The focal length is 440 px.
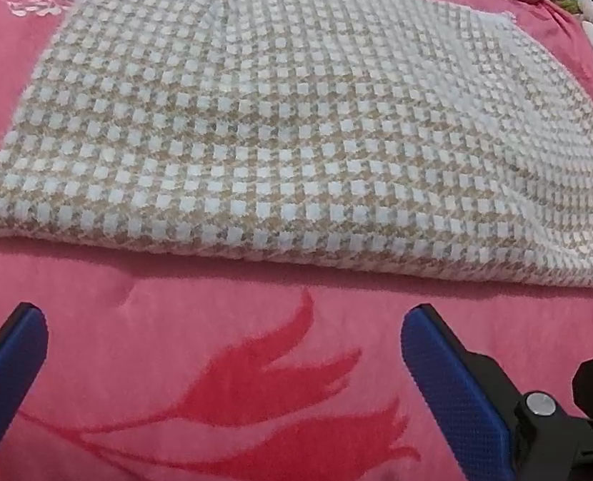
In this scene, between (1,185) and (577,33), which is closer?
(1,185)

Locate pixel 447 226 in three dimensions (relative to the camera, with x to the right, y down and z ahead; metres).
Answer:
(0.076, -0.005, 0.213)

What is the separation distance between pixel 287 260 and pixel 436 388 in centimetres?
11.2

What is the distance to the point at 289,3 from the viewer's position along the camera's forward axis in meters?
0.26

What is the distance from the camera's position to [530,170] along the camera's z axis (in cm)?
25.6

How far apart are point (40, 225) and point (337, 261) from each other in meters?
0.14

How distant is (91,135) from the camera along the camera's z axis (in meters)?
0.19

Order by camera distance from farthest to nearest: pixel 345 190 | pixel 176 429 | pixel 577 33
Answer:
pixel 577 33
pixel 345 190
pixel 176 429

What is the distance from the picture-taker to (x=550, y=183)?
27.0cm

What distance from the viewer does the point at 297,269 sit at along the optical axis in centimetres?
20.9

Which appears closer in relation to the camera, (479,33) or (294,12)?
(294,12)

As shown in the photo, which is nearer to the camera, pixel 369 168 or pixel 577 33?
pixel 369 168

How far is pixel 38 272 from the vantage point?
0.17m

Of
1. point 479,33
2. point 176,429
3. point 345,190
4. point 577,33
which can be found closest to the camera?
point 176,429

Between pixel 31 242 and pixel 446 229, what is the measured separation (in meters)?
0.20

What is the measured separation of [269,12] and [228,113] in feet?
0.31

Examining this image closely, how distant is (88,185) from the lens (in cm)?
17.8

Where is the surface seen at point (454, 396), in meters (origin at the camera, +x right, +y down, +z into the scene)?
(0.036, 0.035, 0.091)

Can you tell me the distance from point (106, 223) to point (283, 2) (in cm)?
19.2

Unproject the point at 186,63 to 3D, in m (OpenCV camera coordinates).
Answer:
(-0.058, -0.096, 0.220)

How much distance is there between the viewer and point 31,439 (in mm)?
133

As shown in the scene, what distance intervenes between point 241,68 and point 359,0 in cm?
11.8

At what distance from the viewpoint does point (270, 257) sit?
7.76 inches
